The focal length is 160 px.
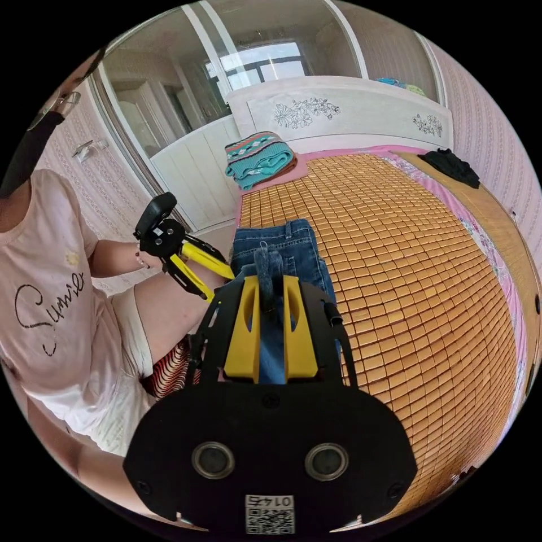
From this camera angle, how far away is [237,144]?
0.57 metres

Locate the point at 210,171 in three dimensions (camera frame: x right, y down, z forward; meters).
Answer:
(-0.480, -0.831, 1.030)

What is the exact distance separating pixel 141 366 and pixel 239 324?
428 millimetres

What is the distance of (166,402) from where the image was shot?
3.9cm

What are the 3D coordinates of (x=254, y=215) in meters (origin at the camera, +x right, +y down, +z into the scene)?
(-0.061, -0.212, 0.522)

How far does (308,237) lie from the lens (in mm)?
316

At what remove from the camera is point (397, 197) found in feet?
1.34

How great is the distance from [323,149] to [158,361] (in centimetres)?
130.0

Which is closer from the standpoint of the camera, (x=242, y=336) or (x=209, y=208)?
(x=242, y=336)

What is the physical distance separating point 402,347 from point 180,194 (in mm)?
1669

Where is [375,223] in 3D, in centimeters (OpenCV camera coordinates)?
(28.7, -14.8, 37.1)

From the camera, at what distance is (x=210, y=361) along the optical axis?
61 mm

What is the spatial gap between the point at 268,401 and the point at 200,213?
1.62m

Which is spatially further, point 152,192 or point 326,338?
point 152,192

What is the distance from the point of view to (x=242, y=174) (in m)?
0.51

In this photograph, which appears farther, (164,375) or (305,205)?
(305,205)

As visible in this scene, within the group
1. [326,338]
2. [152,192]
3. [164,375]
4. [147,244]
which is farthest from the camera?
[152,192]

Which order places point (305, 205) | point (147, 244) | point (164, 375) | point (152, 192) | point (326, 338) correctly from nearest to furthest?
point (326, 338) < point (147, 244) < point (164, 375) < point (305, 205) < point (152, 192)

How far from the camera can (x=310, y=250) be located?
12.13 inches

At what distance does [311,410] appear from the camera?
0.133ft

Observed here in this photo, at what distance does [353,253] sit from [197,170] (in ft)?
4.26

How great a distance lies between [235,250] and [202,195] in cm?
116.9

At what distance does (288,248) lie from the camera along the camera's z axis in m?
0.33
